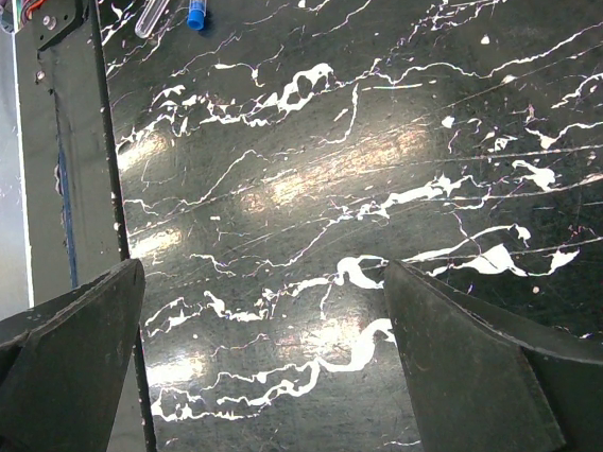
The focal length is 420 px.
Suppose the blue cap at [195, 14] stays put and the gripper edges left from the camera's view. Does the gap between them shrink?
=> yes
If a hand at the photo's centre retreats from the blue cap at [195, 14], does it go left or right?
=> right
